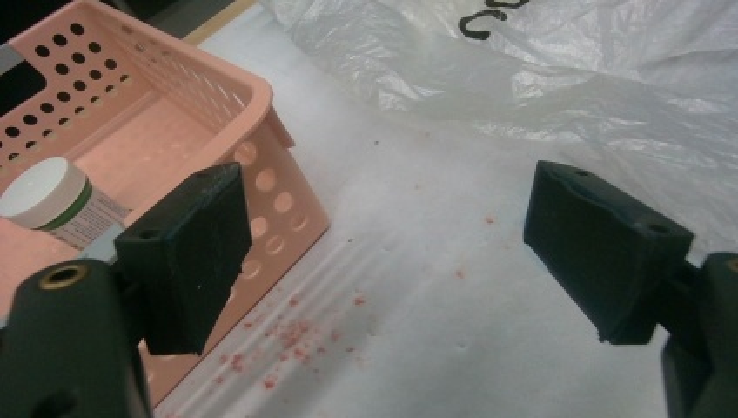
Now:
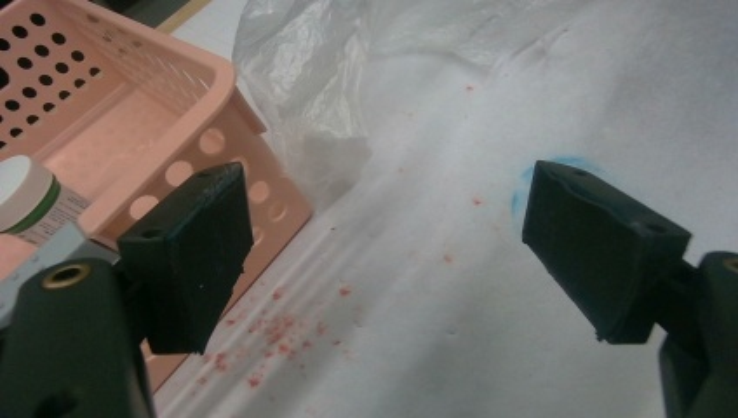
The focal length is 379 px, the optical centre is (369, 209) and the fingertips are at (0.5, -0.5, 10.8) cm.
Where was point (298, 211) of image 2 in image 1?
[317, 222]
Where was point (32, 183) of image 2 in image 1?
[68, 183]
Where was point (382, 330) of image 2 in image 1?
[394, 339]
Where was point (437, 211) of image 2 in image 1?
[451, 228]
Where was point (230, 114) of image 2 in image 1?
[264, 129]
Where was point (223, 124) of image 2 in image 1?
[257, 139]
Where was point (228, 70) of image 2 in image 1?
[265, 89]
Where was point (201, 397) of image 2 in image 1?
[217, 397]
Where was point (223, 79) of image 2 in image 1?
[260, 98]
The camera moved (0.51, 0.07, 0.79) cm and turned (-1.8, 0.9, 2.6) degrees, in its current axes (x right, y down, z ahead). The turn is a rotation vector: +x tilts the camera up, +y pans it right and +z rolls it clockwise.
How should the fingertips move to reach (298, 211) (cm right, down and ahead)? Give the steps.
Same point in image 1: (317, 222)
Lens distortion: small
Without the rotation = (317, 222) rotated by (1.8, -0.9, -2.6) degrees = (311, 213)
Disparity in x = 311 - 298 = 13 px
Pixels from centre = 311 - 369 = -58 px
Depth = (focal length * move right - pixels from centre * move ahead) / disparity = (379 * 0.51 - (-58) * 0.79) / 13 = (193.29 - (-45.82)) / 13 = 239.11 / 13 = 18.4 cm
Right of the camera = (x - centre x) * depth / focal length = (298 - 369) * 18.4 / 379 = -3.4 cm
Down from the camera = (y - centre y) * depth / focal length = (211 - 209) * 18.4 / 379 = 0.1 cm
From the fingertips = (right, down, depth) - fingertips = (-3.4, 0.1, 18.4) - (0.5, -0.5, 10.8) = (-3.9, 0.6, 7.6) cm
If I closed now, would that point be between the fingertips? no
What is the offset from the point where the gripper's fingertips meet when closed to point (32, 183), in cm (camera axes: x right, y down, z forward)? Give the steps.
Same point in image 1: (68, 183)
Lens distortion: small
Without the rotation = (68, 183) rotated by (1.8, -0.9, -2.6) degrees = (56, 185)
Disparity in x = 56 - 32 = 24 px
Pixels from centre = 56 - 369 = -313 px
Depth = (focal length * move right - pixels from centre * move ahead) / disparity = (379 * 0.51 - (-313) * 0.79) / 24 = (193.29 - (-247.27)) / 24 = 440.56 / 24 = 18.4 cm
Right of the camera: about -16.6 cm
Down from the camera: about -1.3 cm
From the fingertips = (right, down, depth) - fingertips = (-16.6, -1.3, 18.4) - (0.5, -0.5, 10.8) = (-17.1, -0.8, 7.6) cm
If I closed now, would that point be between the fingertips? no
